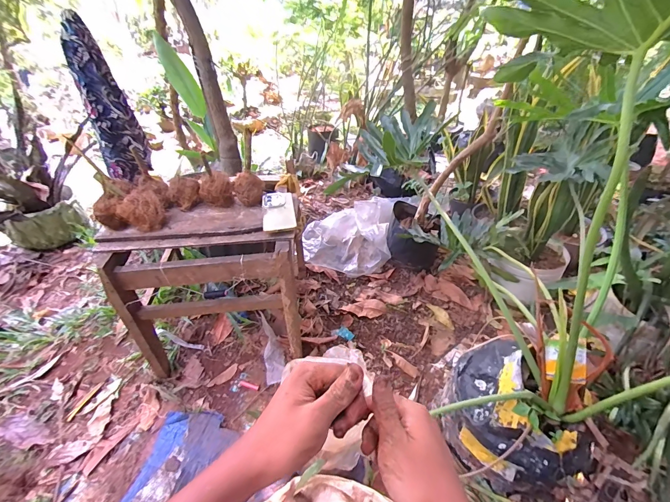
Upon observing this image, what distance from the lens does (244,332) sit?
42.39 inches

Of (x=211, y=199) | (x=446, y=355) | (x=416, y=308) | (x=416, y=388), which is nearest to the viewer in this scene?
(x=211, y=199)

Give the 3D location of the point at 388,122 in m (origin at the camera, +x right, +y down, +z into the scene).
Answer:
(0.142, -0.339, 0.866)

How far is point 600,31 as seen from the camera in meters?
0.344

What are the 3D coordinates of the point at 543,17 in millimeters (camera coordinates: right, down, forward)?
(231, -258, 363)

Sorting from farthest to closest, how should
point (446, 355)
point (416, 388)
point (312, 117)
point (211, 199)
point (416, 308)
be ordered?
1. point (312, 117)
2. point (416, 308)
3. point (446, 355)
4. point (416, 388)
5. point (211, 199)

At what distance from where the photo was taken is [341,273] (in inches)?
51.35

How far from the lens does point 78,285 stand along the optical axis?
1.297m

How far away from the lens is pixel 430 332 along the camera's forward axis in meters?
1.077

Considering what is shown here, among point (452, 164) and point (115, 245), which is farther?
point (452, 164)

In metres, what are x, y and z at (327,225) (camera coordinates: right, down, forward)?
(-0.035, -0.117, 1.487)

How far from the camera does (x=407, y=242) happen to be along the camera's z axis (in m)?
1.208

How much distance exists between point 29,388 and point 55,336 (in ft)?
0.607

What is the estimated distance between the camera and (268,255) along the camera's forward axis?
749 millimetres

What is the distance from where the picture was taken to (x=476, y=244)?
105.5 cm

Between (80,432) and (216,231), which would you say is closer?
(216,231)

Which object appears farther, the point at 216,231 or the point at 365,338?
the point at 365,338

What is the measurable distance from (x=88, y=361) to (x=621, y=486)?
1.459 metres

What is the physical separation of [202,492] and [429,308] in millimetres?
1014

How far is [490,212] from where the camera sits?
4.526ft

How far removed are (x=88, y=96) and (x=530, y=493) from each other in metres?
1.351

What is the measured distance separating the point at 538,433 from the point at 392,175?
1.448m

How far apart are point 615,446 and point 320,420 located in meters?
0.947
